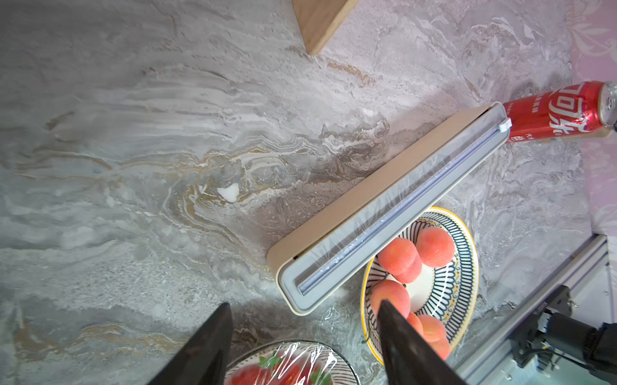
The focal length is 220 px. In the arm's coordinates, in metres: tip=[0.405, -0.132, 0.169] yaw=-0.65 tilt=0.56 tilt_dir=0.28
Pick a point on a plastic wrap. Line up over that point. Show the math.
Plastic wrap: pixel (288, 363)
Where the gripper would land: (257, 233)
Gap right in the picture ≈ 0.026 m
Gap up in the picture ≈ -0.121 m
Picture right, in the arm's axes = (cos(yaw), sin(yaw)) = (cos(-0.65), sin(-0.65)) = (0.796, -0.605)
Picture up, in the arm's axes = (-sin(yaw), cos(yaw)) = (0.605, 0.796)
Move = gap right × picture right + gap up × picture up = 0.026 × (0.796, -0.605) + (-0.121) × (0.605, 0.796) = (-0.053, -0.112) m
New position = tip + move = (0.405, -0.132) + (-0.053, -0.112) = (0.352, -0.244) m
Length of the move = √((-0.053)² + (-0.112)²) = 0.124 m
Lined up before moving (within 0.02 m)? 0.124 ≥ 0.02, so no
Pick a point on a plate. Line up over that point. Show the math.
Plate: pixel (442, 292)
Where the gripper would land: (257, 233)
Gap right in the picture ≈ 0.283 m
Gap up in the picture ≈ -0.108 m
Picture right, in the arm's axes = (cos(yaw), sin(yaw)) = (cos(-0.65), sin(-0.65)) = (0.796, -0.605)
Picture up, in the arm's axes = (-sin(yaw), cos(yaw)) = (0.605, 0.796)
Move = gap right × picture right + gap up × picture up = 0.283 × (0.796, -0.605) + (-0.108) × (0.605, 0.796) = (0.160, -0.257) m
New position = tip + move = (0.405, -0.132) + (0.160, -0.257) = (0.565, -0.389) m
Length of the move = √(0.160² + (-0.257)²) = 0.303 m
Lined up before moving (within 0.02 m)? 0.303 ≥ 0.02, so no
